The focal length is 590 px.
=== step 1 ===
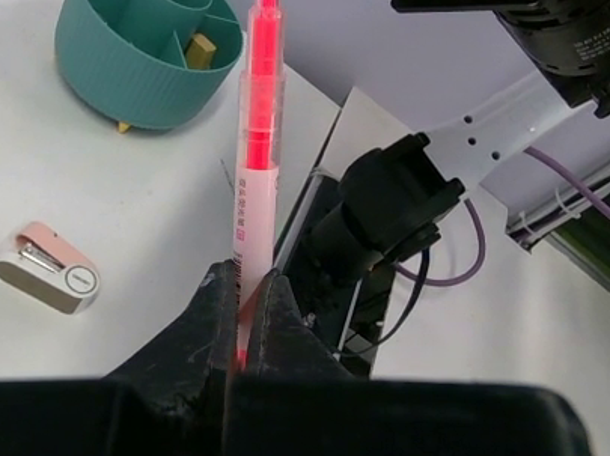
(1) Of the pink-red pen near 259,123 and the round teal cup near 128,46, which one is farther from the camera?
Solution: round teal cup
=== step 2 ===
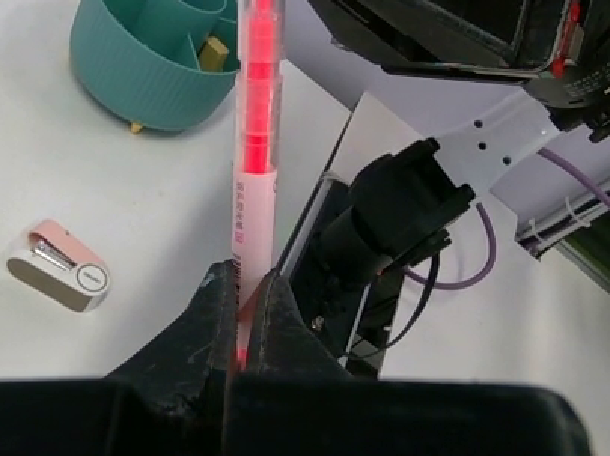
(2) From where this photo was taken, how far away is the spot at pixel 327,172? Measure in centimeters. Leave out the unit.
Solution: 63
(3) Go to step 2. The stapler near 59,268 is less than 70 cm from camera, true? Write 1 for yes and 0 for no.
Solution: 1
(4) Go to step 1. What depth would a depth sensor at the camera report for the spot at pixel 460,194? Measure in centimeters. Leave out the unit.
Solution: 46
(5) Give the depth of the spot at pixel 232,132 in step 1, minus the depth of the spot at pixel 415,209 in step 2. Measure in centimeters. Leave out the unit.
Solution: 13
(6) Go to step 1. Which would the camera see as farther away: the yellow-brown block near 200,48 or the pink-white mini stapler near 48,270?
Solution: yellow-brown block
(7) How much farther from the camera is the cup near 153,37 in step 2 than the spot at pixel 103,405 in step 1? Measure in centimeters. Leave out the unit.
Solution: 43
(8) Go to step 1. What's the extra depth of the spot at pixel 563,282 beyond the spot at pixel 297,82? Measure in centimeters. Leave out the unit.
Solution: 11
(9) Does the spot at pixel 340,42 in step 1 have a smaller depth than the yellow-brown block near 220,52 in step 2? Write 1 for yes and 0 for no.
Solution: 0
